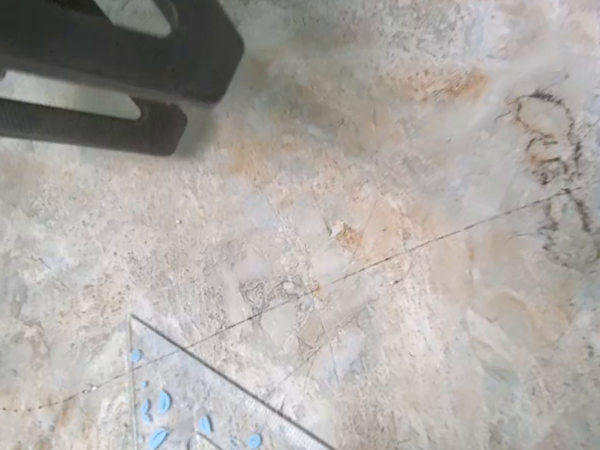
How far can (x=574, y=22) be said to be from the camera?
16.5 centimetres

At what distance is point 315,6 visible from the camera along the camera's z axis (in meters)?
0.208

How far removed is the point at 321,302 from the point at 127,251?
0.075m

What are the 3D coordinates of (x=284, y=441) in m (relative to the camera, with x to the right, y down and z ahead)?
(-0.004, 0.053, 0.130)

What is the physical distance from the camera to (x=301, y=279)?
0.152m

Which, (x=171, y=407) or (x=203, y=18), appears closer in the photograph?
(x=203, y=18)

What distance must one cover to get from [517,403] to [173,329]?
0.098 m

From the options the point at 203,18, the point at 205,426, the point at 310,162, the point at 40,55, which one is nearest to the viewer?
the point at 40,55

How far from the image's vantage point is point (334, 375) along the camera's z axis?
135 mm

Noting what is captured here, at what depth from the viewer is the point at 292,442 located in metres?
0.129

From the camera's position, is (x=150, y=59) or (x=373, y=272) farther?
(x=373, y=272)

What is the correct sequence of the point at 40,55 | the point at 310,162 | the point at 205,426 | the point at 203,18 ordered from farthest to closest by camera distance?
the point at 310,162 > the point at 205,426 > the point at 203,18 > the point at 40,55

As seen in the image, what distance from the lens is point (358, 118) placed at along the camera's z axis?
0.175 m

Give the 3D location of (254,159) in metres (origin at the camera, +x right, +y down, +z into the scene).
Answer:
(-0.017, -0.021, 0.180)

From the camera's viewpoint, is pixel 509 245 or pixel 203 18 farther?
pixel 509 245

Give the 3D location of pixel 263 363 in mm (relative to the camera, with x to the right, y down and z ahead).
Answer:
(-11, 37, 142)

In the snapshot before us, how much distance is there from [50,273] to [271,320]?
92mm

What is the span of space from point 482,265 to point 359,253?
0.034m

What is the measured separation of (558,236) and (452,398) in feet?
0.160

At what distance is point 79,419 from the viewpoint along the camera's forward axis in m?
0.150

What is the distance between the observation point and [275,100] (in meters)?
0.190

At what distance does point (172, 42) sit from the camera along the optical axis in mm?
110

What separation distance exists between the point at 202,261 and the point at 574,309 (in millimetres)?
107
